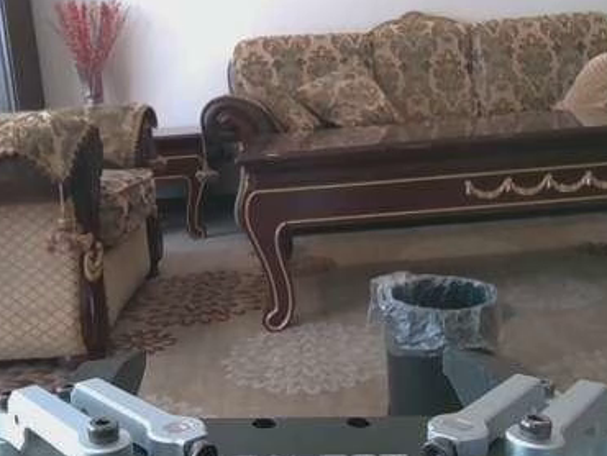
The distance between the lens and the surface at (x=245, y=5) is 3.7m.
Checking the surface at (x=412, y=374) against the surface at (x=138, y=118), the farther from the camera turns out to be the surface at (x=138, y=118).
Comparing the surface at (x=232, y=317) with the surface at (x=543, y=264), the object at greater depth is the surface at (x=543, y=264).
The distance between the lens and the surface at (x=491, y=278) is 2.2m.
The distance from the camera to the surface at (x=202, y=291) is 2.3m.
